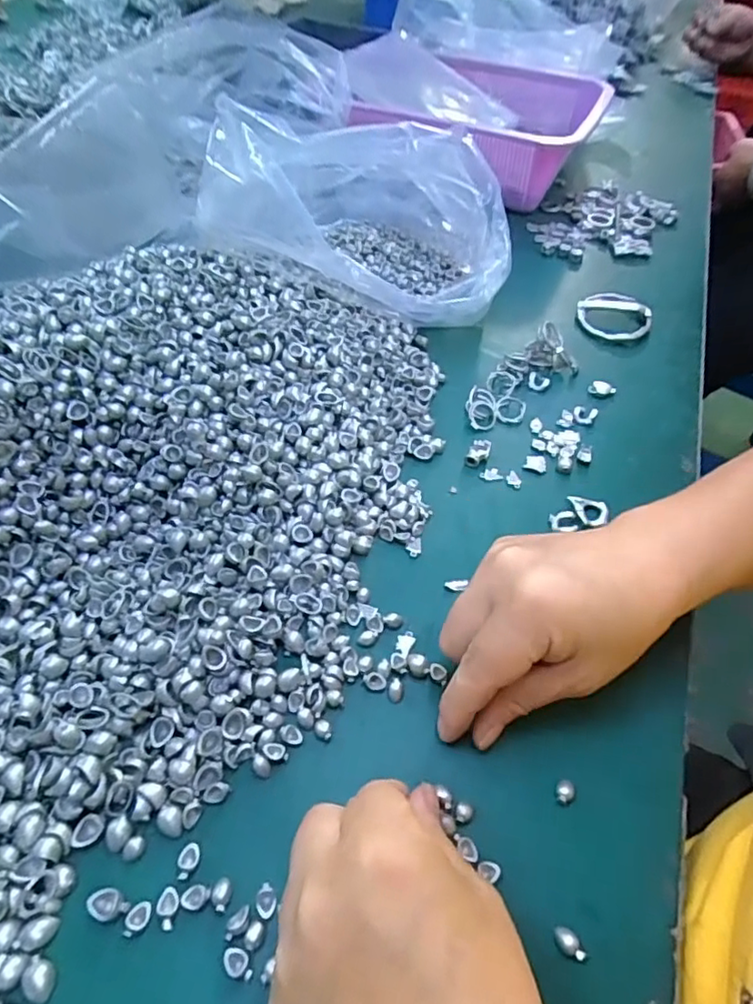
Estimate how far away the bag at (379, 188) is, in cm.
46.0
